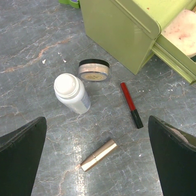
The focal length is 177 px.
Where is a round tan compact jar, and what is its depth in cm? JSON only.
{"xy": [94, 69], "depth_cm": 32.6}
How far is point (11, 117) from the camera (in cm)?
37.5
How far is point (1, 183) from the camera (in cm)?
7.8
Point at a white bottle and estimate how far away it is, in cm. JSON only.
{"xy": [71, 93], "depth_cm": 23.4}
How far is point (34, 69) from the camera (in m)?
0.395
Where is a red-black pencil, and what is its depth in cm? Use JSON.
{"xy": [131, 105], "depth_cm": 36.0}
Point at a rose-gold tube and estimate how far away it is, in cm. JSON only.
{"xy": [99, 155], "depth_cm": 33.7}
